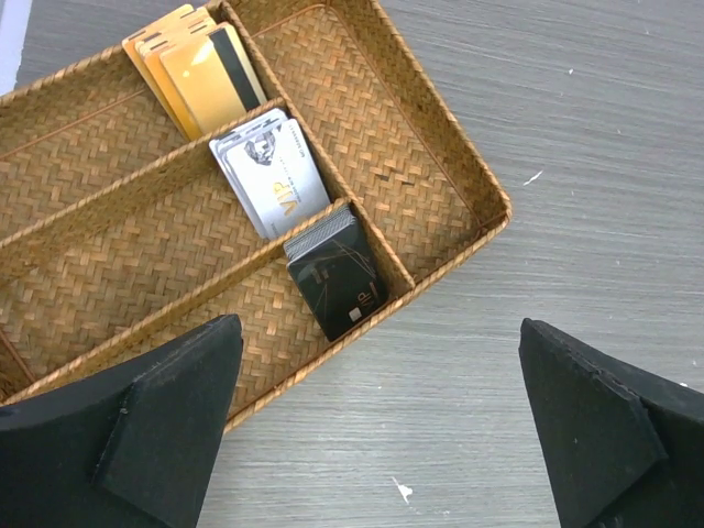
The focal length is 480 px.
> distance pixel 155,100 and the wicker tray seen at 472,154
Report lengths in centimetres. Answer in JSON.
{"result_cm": 25.2}
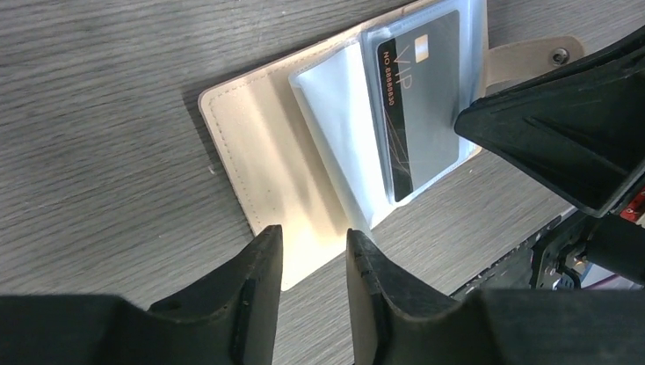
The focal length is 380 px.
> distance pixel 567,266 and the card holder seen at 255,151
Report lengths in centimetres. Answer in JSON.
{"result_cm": 36.5}
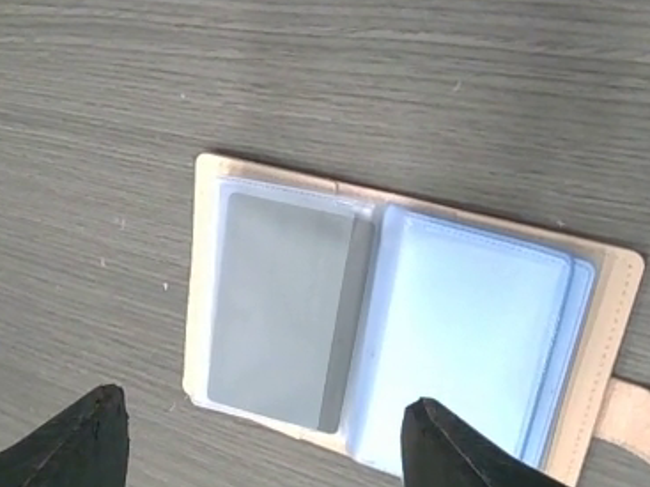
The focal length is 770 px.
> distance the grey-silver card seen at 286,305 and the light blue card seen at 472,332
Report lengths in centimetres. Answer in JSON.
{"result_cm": 6.8}
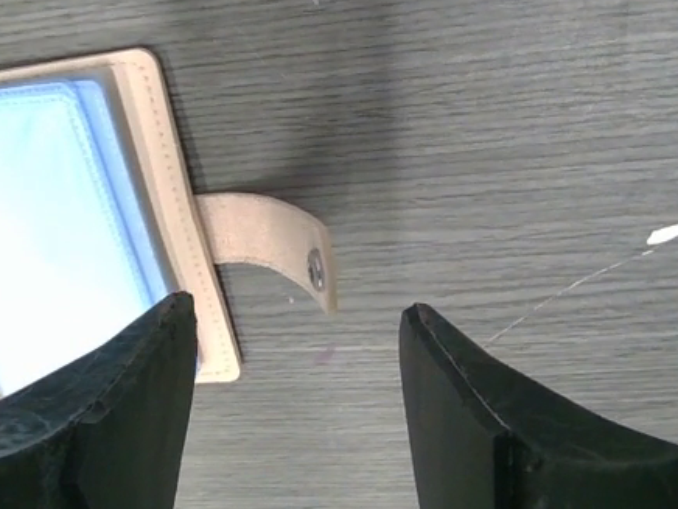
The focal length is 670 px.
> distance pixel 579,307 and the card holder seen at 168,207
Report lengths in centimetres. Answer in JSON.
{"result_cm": 11.9}
